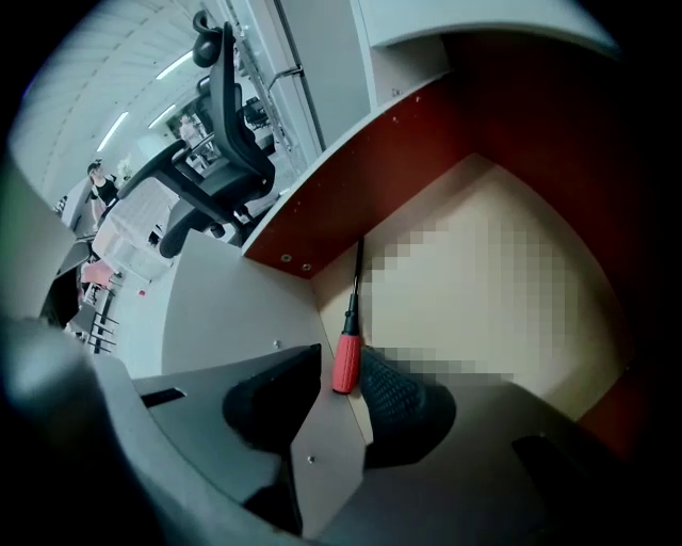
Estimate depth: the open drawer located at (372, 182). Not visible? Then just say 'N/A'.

5.4 inches from the camera.

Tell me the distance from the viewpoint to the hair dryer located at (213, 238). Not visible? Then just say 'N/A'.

N/A

